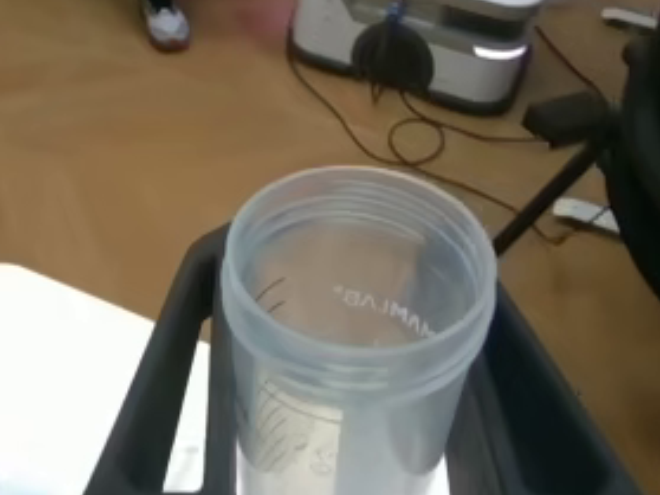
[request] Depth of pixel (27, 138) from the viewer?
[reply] It's about 1.640 m away.
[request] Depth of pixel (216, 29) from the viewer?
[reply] It's about 2.040 m away.
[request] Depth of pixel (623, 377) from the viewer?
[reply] It's about 1.378 m away.
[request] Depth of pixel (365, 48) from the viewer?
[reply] It's about 1.861 m away.
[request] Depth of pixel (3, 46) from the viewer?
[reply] It's about 1.880 m away.
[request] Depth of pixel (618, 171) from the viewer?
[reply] It's about 1.066 m away.
